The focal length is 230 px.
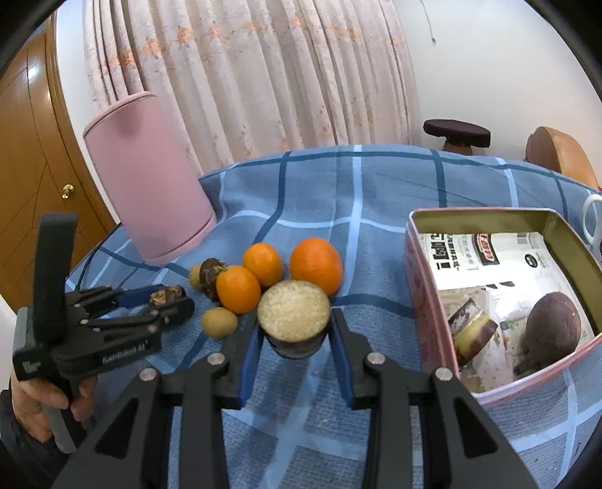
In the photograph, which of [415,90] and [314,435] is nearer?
[314,435]

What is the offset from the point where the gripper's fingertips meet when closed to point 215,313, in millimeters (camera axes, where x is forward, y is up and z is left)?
(39, -7, 62)

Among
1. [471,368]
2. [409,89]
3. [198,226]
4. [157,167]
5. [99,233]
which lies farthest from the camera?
[409,89]

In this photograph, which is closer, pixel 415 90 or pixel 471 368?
pixel 471 368

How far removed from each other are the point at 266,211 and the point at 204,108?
0.833 metres

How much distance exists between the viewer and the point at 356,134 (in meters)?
1.405

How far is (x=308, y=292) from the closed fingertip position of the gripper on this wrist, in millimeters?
30

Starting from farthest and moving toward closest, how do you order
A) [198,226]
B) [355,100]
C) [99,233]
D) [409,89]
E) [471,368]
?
[409,89], [355,100], [99,233], [198,226], [471,368]

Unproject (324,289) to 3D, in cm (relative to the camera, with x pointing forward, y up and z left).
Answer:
(16.8, -2.3, -2.3)

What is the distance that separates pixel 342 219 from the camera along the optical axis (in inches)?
9.83

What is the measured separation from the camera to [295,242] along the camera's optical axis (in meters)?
0.249

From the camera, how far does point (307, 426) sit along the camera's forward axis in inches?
4.12

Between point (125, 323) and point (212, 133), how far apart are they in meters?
0.969

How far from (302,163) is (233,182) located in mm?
113

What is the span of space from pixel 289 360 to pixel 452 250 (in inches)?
6.65

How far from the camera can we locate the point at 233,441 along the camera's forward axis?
10.5cm

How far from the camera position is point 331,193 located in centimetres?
27.9

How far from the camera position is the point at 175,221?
0.888ft

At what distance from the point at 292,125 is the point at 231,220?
1.064m

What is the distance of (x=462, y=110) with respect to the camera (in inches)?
56.59

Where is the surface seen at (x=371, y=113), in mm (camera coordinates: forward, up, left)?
(1436, 1095, -587)

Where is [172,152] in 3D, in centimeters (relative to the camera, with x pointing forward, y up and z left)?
(24.7, 13.7, 15.7)

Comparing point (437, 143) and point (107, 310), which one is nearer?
point (107, 310)

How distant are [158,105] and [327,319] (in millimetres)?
318

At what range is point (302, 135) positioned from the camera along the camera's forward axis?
121.2 centimetres

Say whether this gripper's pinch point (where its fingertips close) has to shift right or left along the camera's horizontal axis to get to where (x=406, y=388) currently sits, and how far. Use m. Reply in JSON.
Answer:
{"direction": "right", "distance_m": 0.035}

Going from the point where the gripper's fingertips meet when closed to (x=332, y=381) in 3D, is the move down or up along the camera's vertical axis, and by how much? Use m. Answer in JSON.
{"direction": "down", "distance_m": 0.038}
